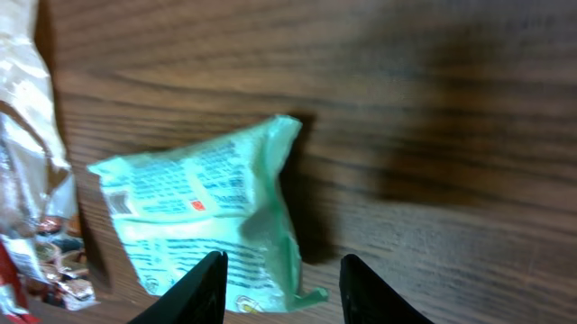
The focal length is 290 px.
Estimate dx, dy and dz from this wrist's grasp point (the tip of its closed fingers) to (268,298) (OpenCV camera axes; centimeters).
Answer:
(-0.7, 2.0, 2.1)

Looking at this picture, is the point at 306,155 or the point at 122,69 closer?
the point at 306,155

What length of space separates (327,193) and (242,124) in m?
0.046

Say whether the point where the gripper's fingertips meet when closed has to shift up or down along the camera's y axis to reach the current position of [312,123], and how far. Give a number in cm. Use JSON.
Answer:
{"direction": "up", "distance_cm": 4.9}

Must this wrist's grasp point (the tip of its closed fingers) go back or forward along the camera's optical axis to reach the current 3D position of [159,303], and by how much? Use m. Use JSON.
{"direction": "back", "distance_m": 0.033}

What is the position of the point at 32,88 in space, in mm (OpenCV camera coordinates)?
(-138, -39, 158)

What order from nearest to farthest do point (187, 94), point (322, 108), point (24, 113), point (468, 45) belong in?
point (468, 45) → point (322, 108) → point (187, 94) → point (24, 113)

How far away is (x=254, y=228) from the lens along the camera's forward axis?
11.1 centimetres

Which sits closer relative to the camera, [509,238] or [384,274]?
[509,238]

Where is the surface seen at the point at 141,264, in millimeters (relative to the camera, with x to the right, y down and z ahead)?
(-75, 54, 151)

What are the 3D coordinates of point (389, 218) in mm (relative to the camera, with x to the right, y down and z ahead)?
(39, 22, 112)

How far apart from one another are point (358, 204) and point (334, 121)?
0.112 ft

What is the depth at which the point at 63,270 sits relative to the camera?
19.2 centimetres

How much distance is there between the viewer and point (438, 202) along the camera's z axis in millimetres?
103

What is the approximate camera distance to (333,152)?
112mm

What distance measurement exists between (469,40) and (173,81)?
4.48 inches

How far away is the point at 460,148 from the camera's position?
94 millimetres

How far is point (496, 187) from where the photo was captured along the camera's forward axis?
9.4cm

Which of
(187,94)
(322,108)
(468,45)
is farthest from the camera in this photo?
(187,94)

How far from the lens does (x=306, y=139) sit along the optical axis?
11.5 centimetres

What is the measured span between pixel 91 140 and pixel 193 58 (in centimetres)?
9.2

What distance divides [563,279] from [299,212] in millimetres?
92

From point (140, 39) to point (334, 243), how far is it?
12.5 cm

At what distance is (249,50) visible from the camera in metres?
0.112

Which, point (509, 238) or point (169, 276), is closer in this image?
point (509, 238)

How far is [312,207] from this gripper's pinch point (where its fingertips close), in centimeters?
3.4

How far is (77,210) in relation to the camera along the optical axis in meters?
0.199
